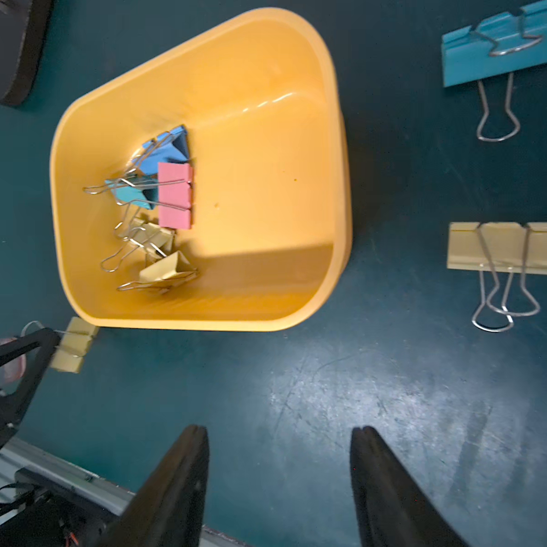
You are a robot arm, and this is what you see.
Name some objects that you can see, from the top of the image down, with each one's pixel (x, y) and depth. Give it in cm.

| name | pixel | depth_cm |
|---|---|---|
| yellow plastic bin | [255, 95] | 23.6 |
| blue binder clip | [171, 146] | 25.7 |
| pink binder clip | [174, 196] | 26.6 |
| teal binder clip | [138, 197] | 27.8 |

